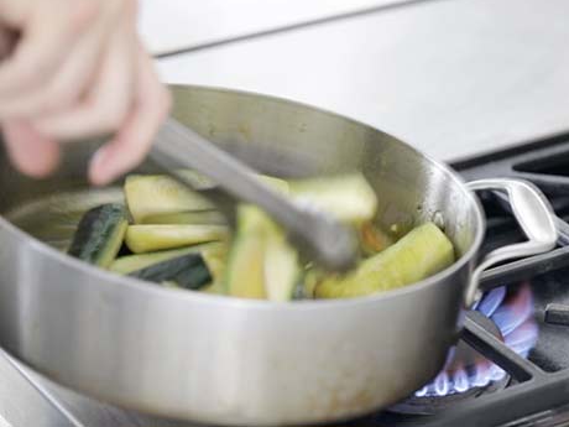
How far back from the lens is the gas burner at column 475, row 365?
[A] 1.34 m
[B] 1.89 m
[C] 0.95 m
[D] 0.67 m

[A] 1.34 m

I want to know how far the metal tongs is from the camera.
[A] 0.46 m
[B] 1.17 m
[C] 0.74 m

[B] 1.17 m

